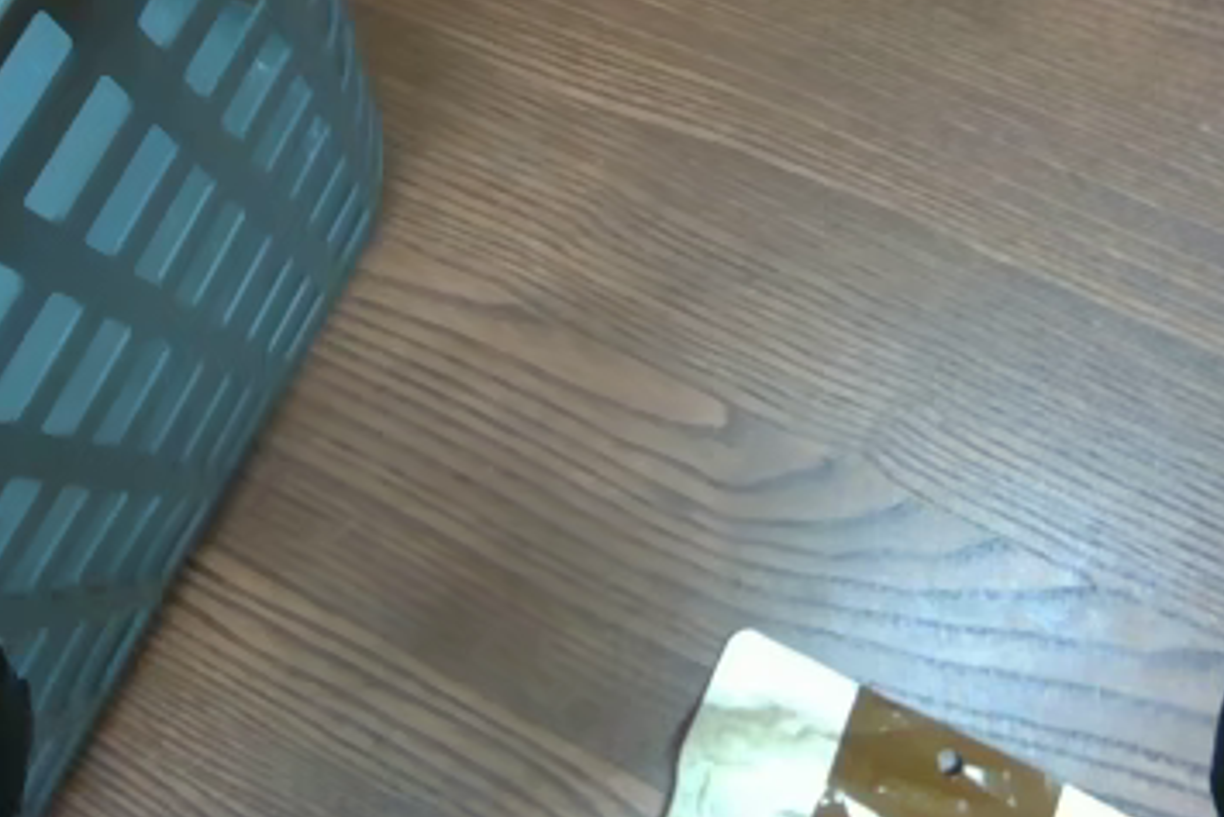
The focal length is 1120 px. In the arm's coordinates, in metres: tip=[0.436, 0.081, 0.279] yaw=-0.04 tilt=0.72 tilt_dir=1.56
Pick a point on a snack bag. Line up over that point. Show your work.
Snack bag: at (822, 773)
Where the gripper would land: (622, 643)
Offset right in the picture ≈ 0.063 m
Offset up in the picture ≈ -0.039 m
Picture right, in the arm's axes = (cos(yaw), sin(yaw)) = (cos(-0.04), sin(-0.04)) = (0.999, -0.040)
Picture up, in the arm's axes = (-sin(yaw), cos(yaw)) = (0.040, 0.999)
Move = offset right × picture right + offset up × picture up = 0.063 × (0.999, -0.040) + (-0.039) × (0.040, 0.999) = (0.061, -0.041) m
Target = tip + move = (0.436, 0.081) + (0.061, -0.041) = (0.497, 0.040) m
Length of the move = √(0.061² + (-0.041)²) = 0.073 m
Lined up already (within 0.02 m)? 0.073 ≥ 0.02, so no
